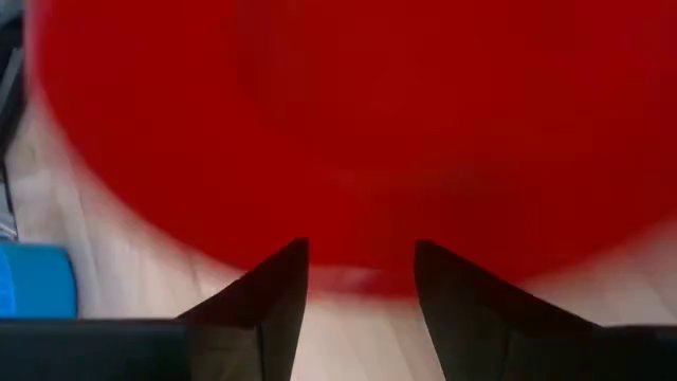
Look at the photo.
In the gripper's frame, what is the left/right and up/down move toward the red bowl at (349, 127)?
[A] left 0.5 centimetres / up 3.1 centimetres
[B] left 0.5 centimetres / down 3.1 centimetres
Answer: A
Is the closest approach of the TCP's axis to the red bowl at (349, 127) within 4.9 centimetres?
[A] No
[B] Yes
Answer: B
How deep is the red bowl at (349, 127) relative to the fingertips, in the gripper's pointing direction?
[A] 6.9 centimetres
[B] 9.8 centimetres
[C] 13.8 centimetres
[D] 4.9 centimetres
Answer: D
